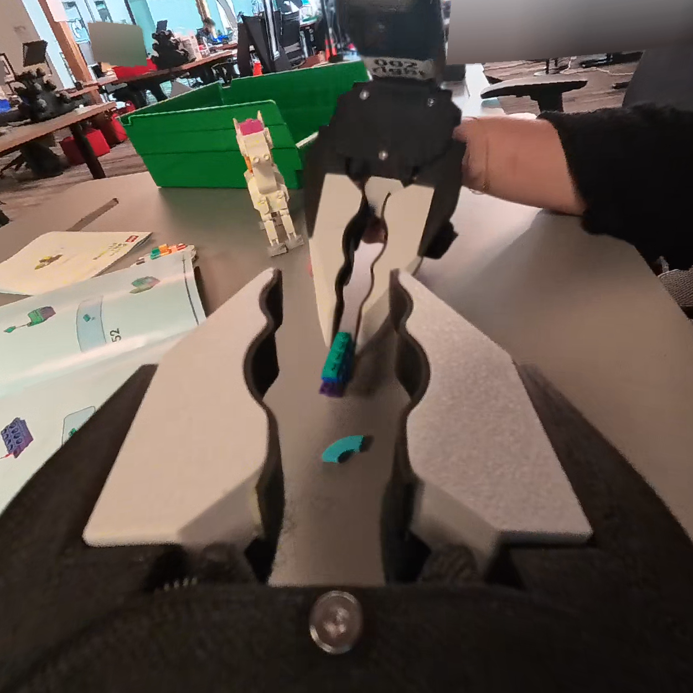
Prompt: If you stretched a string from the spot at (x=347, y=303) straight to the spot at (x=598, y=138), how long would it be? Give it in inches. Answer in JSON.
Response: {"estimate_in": 8.6}

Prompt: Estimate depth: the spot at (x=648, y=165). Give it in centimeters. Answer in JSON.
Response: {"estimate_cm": 31.4}

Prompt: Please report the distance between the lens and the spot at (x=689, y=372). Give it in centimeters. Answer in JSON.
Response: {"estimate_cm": 21.6}

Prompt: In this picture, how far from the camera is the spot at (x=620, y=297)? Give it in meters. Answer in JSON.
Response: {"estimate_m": 0.266}

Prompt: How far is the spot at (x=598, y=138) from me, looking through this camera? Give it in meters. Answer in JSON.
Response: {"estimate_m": 0.317}

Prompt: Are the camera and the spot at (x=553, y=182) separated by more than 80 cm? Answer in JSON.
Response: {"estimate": false}

